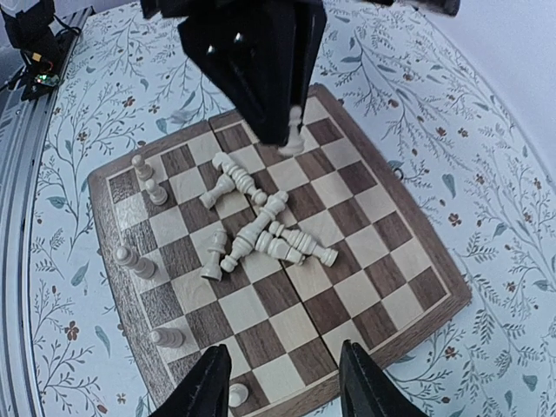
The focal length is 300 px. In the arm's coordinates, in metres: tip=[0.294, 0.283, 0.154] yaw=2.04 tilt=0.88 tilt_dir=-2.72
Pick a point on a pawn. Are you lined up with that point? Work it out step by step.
Pawn: at (159, 195)
Going straight down, the gripper lands at: (275, 347)
Gap right in the image ~ -0.099 m
Gap up in the image ~ 0.124 m
Image right, in the arm's axes = (cos(yaw), sin(yaw)) = (cos(2.04), sin(2.04)) = (-0.452, 0.892)
Image up, in the arm's axes = (-sin(yaw), cos(yaw)) = (-0.892, -0.452)
Move = gap right * image right + gap up * image up = -0.099 * (-0.452, 0.892) + 0.124 * (-0.892, -0.452) = (-0.066, -0.144) m
Target = tip + move = (0.294, 0.283) + (-0.066, -0.144) = (0.228, 0.139) m
Length of the move = sqrt((-0.066)**2 + (-0.144)**2) = 0.158 m
Lined up (within 0.02 m)? 0.158 >= 0.02, so no
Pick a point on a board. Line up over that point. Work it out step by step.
Board: at (282, 317)
Going straight down, the gripper lands at: (275, 347)
Gap right in the image ~ 0.006 m
Gap up in the image ~ 0.023 m
Image right, in the arm's axes = (cos(yaw), sin(yaw)) = (cos(2.04), sin(2.04)) = (-0.452, 0.892)
Image up, in the arm's axes = (-sin(yaw), cos(yaw)) = (-0.892, -0.452)
Move = gap right * image right + gap up * image up = 0.006 * (-0.452, 0.892) + 0.023 * (-0.892, -0.452) = (-0.023, -0.005) m
Target = tip + move = (0.294, 0.283) + (-0.023, -0.005) = (0.271, 0.278) m
Length of the move = sqrt((-0.023)**2 + (-0.005)**2) = 0.024 m
Lined up before moving (within 0.02 m)? 0.024 >= 0.02, so no
